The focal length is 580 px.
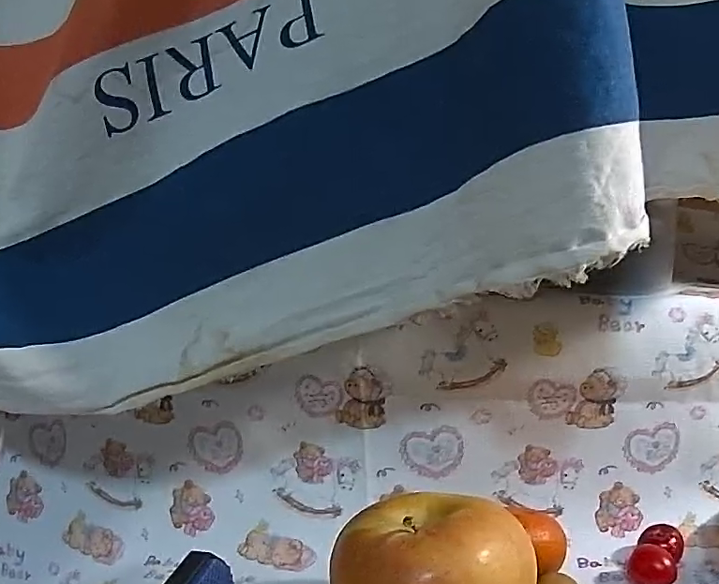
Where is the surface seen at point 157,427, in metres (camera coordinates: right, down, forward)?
(-0.127, 0.078, 0.333)

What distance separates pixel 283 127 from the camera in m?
0.26

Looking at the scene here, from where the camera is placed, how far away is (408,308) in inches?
9.58

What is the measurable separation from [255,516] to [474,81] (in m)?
0.26

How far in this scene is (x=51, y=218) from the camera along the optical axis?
0.27 metres

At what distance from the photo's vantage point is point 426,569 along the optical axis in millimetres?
181

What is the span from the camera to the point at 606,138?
0.621ft

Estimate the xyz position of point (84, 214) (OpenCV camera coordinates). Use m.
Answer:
(-0.143, -0.044, 0.274)

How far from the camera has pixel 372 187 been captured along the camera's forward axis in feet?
0.81

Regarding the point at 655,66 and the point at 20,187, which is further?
the point at 20,187

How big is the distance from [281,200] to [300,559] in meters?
0.20

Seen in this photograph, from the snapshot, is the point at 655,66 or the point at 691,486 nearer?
the point at 655,66

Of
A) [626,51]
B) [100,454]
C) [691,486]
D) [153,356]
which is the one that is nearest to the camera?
[626,51]

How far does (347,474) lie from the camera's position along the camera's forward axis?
32.1cm

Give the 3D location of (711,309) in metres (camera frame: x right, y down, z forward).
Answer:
(0.197, 0.004, 0.281)

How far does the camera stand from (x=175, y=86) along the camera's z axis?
27.2 centimetres

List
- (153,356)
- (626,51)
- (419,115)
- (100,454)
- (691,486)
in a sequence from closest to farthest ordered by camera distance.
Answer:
(626,51)
(419,115)
(153,356)
(691,486)
(100,454)

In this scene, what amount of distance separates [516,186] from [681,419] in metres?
0.19

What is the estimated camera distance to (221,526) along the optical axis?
0.32m

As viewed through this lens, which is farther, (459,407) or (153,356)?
(459,407)

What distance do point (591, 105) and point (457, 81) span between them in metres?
0.06

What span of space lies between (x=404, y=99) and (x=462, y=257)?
0.248 feet

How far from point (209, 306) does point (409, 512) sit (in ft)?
0.42
